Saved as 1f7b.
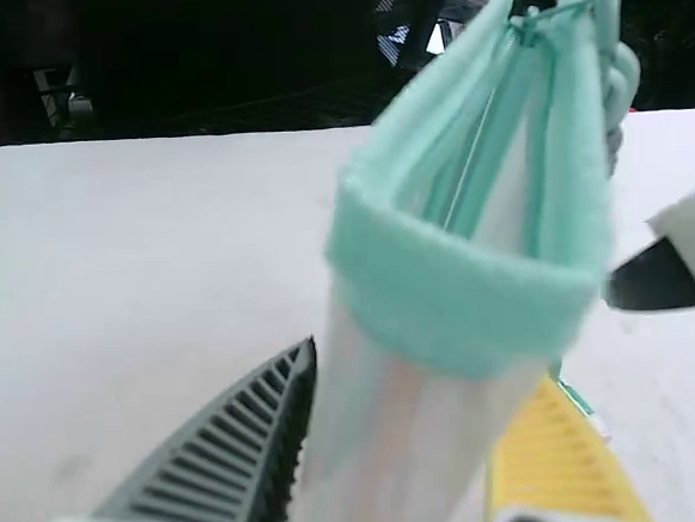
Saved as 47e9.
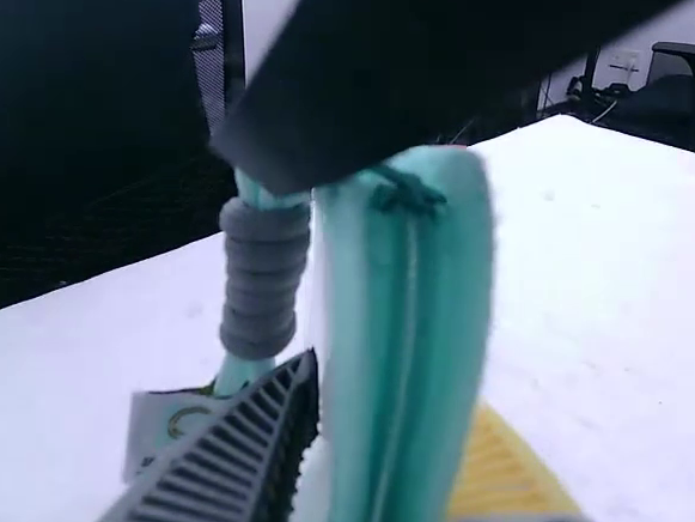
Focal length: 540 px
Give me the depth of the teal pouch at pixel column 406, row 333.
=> 8.2 centimetres
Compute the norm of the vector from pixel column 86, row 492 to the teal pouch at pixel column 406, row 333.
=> 26.2 centimetres
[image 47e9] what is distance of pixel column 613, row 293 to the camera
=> 38.7 centimetres
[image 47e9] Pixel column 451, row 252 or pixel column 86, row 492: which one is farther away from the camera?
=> Pixel column 86, row 492
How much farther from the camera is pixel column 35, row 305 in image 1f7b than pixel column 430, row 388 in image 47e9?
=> 19.9 centimetres
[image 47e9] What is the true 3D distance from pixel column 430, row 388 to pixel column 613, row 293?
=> 35.0 centimetres
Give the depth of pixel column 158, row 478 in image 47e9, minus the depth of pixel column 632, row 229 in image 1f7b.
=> -30.7 centimetres
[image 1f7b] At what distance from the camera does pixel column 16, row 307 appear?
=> 28.0 centimetres
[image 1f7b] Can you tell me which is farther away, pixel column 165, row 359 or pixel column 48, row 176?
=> Pixel column 48, row 176
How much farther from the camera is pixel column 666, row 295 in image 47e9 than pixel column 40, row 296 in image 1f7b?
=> 9.9 centimetres
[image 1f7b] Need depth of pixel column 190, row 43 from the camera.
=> 62.5 centimetres
